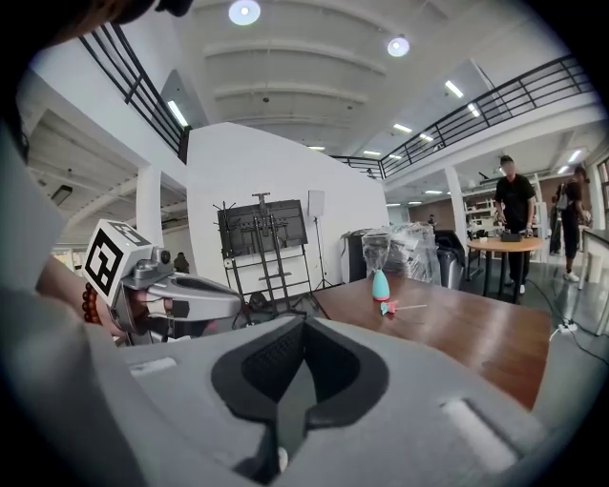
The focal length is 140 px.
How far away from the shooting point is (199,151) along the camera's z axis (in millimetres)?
1991

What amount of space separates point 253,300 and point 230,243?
1.029 m

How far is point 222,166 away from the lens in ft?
6.800

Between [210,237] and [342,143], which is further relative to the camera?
[342,143]

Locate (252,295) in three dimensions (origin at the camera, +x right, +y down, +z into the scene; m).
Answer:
(-0.832, 0.836, 2.154)

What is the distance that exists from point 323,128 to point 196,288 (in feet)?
23.080

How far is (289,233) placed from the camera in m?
2.028

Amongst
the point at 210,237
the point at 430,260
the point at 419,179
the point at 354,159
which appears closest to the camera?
the point at 430,260

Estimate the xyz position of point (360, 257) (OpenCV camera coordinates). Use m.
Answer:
(0.747, 0.191, 1.849)

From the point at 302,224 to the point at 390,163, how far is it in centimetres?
457.0

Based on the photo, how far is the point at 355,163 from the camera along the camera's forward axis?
444.5 centimetres

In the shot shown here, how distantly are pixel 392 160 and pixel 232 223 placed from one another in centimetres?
549.5

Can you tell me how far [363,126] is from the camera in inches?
179.35

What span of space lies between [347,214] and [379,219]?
2.595 feet

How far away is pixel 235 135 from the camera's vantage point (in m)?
2.125

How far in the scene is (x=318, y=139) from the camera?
5.955 m

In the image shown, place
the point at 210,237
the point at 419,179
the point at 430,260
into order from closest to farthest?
the point at 430,260 < the point at 210,237 < the point at 419,179

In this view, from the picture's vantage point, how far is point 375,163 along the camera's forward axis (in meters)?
4.634

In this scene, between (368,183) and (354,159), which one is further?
(354,159)

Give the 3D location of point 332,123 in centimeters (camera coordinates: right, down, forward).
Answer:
(111.8, -487.5, 480.1)

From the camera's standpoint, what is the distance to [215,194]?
204.8cm

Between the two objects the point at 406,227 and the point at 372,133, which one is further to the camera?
the point at 372,133

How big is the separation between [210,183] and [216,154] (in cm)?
55.1
